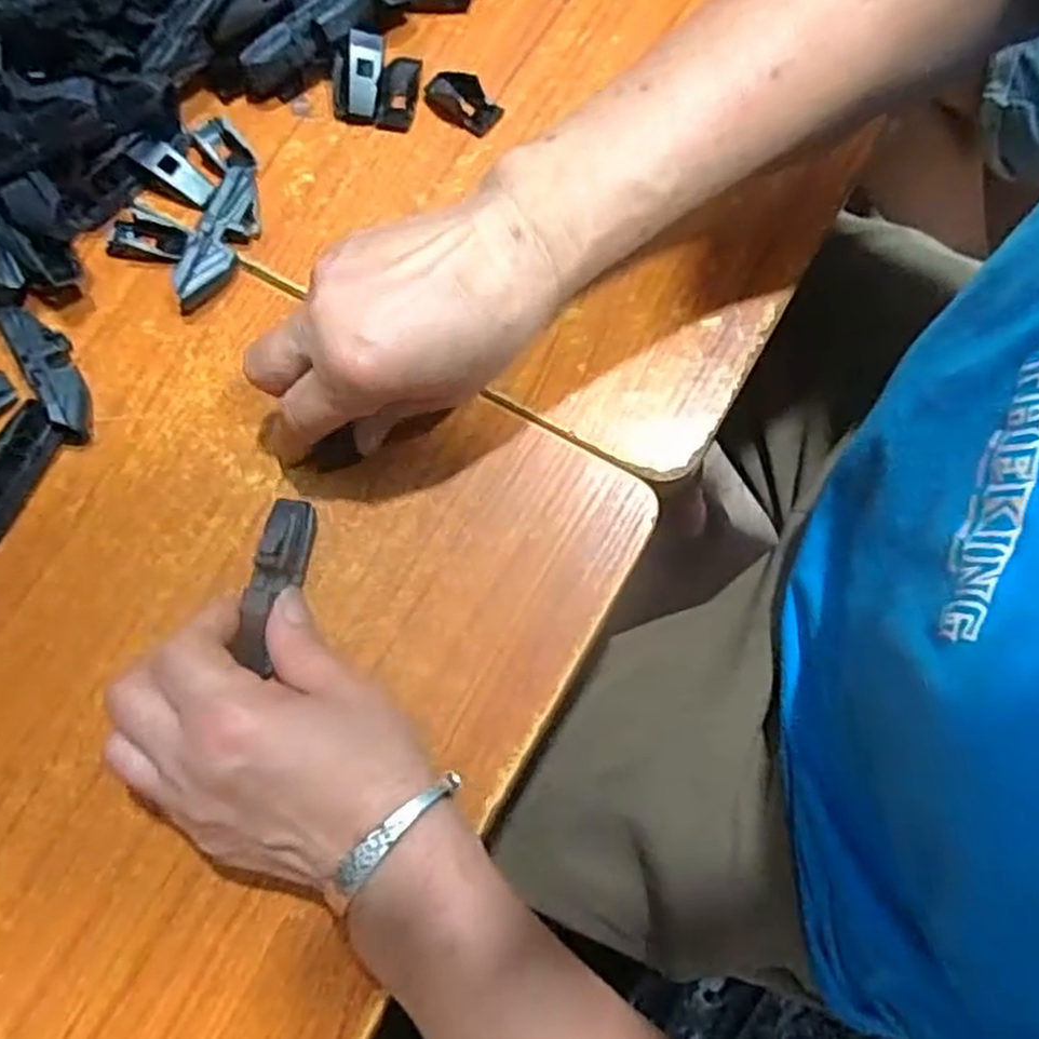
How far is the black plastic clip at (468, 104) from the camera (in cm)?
40.6
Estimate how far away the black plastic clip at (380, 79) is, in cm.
40.5
